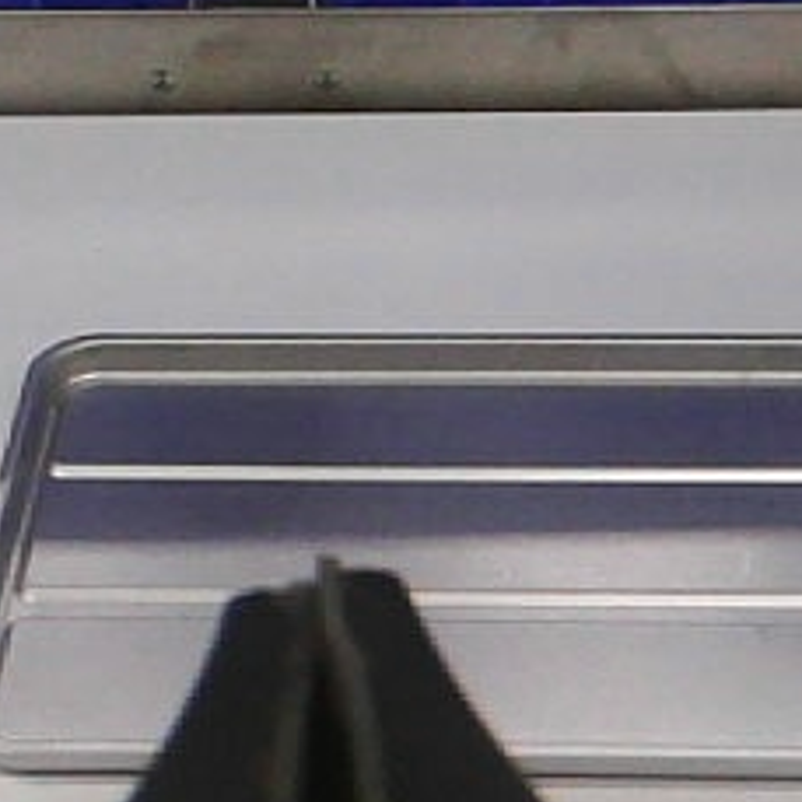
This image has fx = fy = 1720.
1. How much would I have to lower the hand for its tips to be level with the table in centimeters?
17.6 cm
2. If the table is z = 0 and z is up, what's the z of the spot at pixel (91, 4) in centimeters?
3.3 cm
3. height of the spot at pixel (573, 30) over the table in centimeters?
2.6 cm
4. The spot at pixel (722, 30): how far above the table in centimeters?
2.6 cm
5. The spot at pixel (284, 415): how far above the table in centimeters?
0.0 cm
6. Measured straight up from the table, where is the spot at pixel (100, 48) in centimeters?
2.0 cm
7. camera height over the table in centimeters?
26.2 cm
